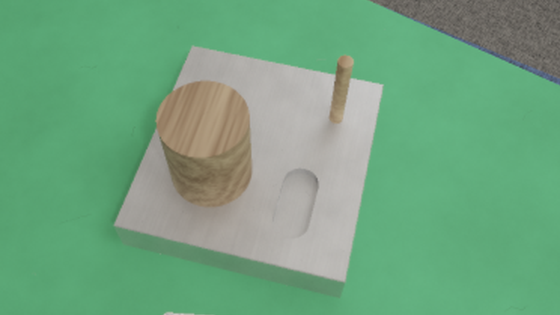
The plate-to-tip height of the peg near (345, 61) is 5 cm.
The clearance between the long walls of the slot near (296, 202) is 2 cm.
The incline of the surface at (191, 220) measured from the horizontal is 0°.
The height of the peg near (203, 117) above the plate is 5 cm.
